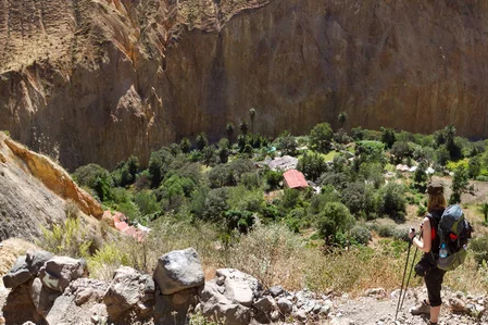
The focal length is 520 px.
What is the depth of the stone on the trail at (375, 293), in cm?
569.9
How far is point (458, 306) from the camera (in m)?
5.04
